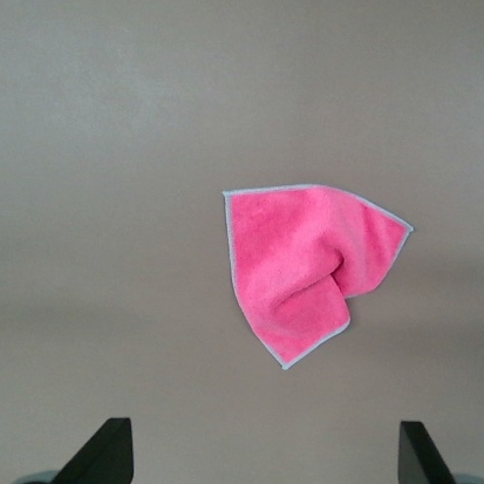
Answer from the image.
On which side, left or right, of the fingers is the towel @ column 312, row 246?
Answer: For the towel @ column 312, row 246, it's right.
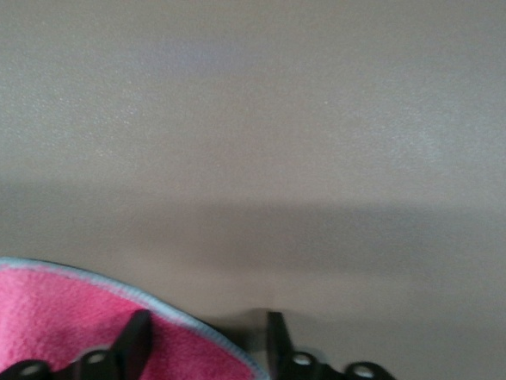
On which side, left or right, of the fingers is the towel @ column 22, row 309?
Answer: For the towel @ column 22, row 309, it's left.
